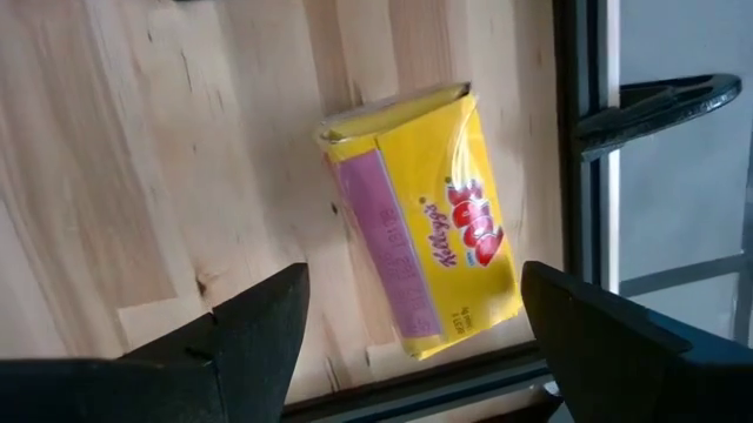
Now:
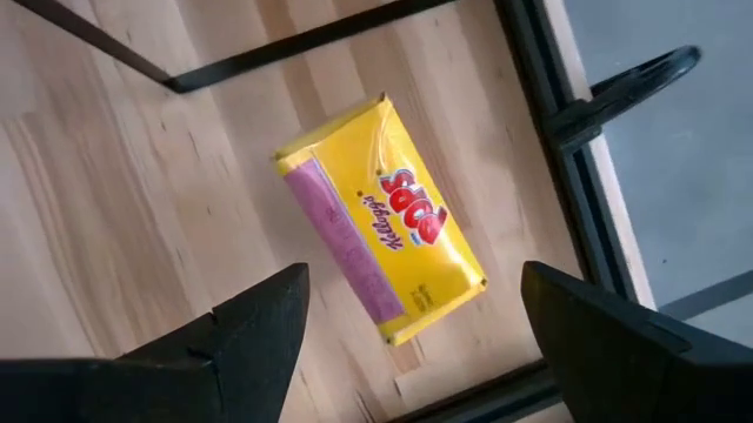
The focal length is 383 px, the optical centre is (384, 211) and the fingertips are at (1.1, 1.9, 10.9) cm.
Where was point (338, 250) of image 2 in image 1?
[382, 257]
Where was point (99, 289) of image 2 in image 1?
[49, 213]
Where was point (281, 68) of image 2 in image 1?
out of view
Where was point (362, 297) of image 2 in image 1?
[397, 309]
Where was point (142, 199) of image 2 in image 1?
[114, 119]
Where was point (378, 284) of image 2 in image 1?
[419, 300]
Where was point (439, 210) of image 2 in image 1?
[498, 230]
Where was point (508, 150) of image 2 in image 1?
[526, 144]
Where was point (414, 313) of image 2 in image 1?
[451, 334]
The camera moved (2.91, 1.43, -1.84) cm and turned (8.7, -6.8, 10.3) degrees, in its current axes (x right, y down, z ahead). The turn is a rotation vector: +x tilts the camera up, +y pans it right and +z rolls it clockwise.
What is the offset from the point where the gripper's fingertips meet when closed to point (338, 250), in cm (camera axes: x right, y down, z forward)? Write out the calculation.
Same point in image 1: (382, 257)
Lens distortion: small
Without the rotation = (382, 257) rotated by (-8.7, 6.8, -10.3) degrees = (442, 313)
Disparity in x = 442 - 338 = 104 px
Pixels from centre = 442 - 384 = 58 px
Depth = (focal length × move right - pixels from centre × move ahead) / disparity = (383 × 2.91 - 58 × (-1.84)) / 104 = (1114.53 - (-106.72)) / 104 = 1221.25 / 104 = 11.7 cm
Right of the camera = (x - centre x) × depth / focal length = (338 - 384) × 11.7 / 383 = -1.4 cm
Down from the camera = (y - centre y) × depth / focal length = (250 - 211) × 11.7 / 383 = 1.2 cm
From the fingertips = (right, down, depth) - fingertips = (-1.4, 1.2, 11.7) - (1.1, 1.9, 10.9) = (-2.5, -0.7, 0.8) cm
Between the fingers? maybe
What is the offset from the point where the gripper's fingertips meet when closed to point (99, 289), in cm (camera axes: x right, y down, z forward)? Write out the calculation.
Same point in image 1: (49, 213)
Lens distortion: small
Without the rotation = (49, 213) rotated by (-8.7, 6.8, -10.3) degrees = (126, 321)
Disparity in y = 321 - 289 = 32 px
Pixels from centre = 321 - 211 = 110 px
Depth = (focal length × move down - pixels from centre × move ahead) / disparity = (383 × 1.43 - 110 × (-1.84)) / 32 = (547.69 - (-202.4)) / 32 = 750.09 / 32 = 23.4 cm
Right of the camera ≈ -17.7 cm
Down from the camera ≈ 4.8 cm
From the fingertips = (right, down, depth) - fingertips = (-17.7, 4.8, 23.4) - (1.1, 1.9, 10.9) = (-18.8, 2.9, 12.5) cm
Between the fingers? no
